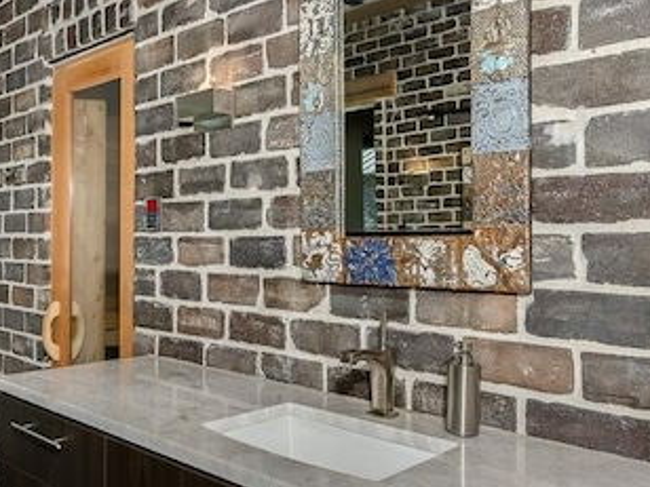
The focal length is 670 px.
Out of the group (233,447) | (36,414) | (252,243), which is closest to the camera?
(233,447)

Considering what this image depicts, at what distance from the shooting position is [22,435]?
5.67ft

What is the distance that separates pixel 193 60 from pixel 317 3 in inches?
21.4

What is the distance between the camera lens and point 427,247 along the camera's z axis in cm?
167

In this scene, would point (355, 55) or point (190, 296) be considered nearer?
point (355, 55)

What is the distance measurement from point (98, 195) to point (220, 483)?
5.91 feet

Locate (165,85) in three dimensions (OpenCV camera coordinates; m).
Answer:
(-0.57, -0.56, 2.32)

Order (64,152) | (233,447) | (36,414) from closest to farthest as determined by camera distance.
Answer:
(233,447)
(36,414)
(64,152)

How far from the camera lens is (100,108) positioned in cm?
273

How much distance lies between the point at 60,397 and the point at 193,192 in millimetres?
844

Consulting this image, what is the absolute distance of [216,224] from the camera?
2.14 meters

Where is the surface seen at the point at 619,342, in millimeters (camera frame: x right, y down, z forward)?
(543, 189, 1416)

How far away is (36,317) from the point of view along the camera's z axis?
292 centimetres

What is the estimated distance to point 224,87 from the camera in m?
2.10

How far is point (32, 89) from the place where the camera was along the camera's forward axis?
2.98m

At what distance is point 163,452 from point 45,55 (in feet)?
7.24

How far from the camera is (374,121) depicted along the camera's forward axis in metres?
1.79

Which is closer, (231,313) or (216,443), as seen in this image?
(216,443)

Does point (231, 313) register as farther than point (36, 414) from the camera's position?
Yes

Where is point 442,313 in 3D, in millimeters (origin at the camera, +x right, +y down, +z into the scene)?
(259, 163, 1654)

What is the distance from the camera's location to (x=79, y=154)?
2.80 m

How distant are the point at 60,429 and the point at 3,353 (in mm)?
1777

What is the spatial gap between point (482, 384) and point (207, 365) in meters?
0.92
